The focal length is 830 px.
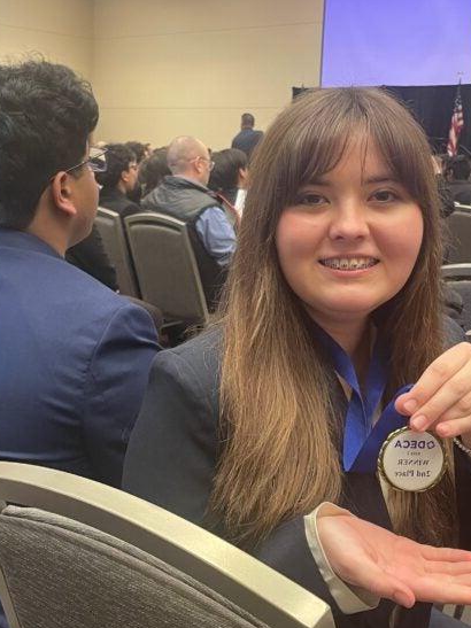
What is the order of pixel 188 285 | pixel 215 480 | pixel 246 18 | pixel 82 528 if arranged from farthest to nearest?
pixel 246 18 > pixel 188 285 > pixel 215 480 > pixel 82 528

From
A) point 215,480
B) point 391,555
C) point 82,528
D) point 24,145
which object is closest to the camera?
point 82,528

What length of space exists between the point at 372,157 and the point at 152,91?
16034 mm

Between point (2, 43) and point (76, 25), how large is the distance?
188cm

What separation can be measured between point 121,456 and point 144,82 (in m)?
16.1

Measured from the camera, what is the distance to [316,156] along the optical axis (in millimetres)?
1016

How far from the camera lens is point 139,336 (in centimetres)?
122

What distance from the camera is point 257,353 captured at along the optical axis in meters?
1.00

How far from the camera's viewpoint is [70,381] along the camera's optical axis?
1.15 meters

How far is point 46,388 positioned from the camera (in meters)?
1.15

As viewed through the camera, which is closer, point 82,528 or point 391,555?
point 82,528

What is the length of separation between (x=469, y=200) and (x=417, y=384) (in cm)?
521

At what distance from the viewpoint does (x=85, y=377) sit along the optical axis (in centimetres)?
116

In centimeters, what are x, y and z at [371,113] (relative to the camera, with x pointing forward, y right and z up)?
(103, 17, 25)

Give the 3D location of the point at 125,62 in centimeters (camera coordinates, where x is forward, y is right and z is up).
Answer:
(1677, -221, 507)

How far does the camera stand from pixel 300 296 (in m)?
1.05

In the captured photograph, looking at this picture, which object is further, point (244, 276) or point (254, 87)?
point (254, 87)

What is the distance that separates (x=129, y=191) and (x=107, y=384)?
4736mm

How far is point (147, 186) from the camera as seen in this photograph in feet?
18.0

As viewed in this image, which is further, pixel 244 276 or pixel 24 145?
pixel 24 145

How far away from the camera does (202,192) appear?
169 inches

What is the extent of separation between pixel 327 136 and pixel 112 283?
7.87 ft

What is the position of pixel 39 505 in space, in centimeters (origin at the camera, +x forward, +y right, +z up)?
(69, -16, -16)
